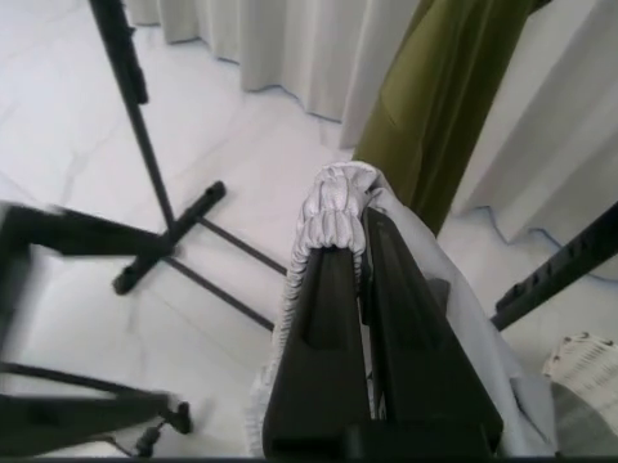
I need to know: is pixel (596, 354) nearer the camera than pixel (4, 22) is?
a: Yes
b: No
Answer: a
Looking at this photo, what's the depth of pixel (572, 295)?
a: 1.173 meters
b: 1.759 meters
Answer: a
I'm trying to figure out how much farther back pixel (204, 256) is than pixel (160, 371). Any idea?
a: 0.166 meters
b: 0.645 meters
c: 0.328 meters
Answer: a
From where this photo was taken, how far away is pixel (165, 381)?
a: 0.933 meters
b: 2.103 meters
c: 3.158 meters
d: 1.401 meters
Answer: a
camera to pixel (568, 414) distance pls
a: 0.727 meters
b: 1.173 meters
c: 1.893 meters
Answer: a
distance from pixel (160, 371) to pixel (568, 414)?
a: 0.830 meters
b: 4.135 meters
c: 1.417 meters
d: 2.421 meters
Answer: a
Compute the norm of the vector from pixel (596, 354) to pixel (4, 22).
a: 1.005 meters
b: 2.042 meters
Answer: b
